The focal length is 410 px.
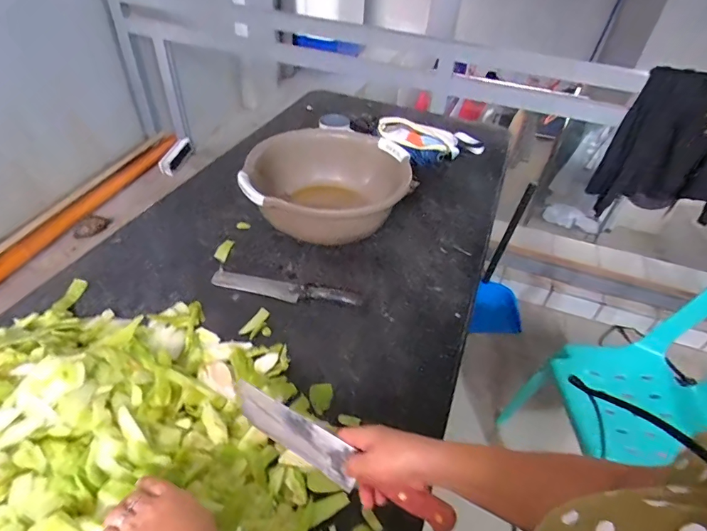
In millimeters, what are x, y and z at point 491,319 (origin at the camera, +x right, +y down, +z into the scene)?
(607, 235, 1818)

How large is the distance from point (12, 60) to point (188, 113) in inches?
25.27

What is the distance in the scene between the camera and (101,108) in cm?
179.7

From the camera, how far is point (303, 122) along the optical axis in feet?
4.49

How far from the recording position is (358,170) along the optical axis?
3.465 ft

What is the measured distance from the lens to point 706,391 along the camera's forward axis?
41.50 inches

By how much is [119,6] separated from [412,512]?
196.1 centimetres

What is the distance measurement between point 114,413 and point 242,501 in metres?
0.20

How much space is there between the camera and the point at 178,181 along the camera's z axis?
184.4 centimetres

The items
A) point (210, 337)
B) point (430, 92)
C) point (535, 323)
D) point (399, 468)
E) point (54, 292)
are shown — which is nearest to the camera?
point (399, 468)

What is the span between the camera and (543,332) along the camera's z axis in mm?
1818

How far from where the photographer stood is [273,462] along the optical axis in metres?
0.55

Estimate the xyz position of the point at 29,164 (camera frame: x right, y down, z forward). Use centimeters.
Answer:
(-136.8, -42.8, 175.0)

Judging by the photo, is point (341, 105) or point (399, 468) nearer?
point (399, 468)

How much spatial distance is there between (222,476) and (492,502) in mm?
322

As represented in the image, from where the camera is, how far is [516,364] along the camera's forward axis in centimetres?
181.7

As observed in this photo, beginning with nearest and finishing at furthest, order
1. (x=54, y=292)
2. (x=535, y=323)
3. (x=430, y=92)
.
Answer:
(x=54, y=292) < (x=430, y=92) < (x=535, y=323)

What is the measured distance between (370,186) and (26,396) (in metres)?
0.80

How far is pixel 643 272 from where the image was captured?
6.663ft

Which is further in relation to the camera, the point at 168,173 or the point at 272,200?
the point at 168,173

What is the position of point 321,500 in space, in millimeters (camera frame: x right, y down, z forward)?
(-41, 296, 523)

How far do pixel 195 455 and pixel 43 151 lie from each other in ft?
5.97

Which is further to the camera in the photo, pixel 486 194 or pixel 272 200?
pixel 486 194
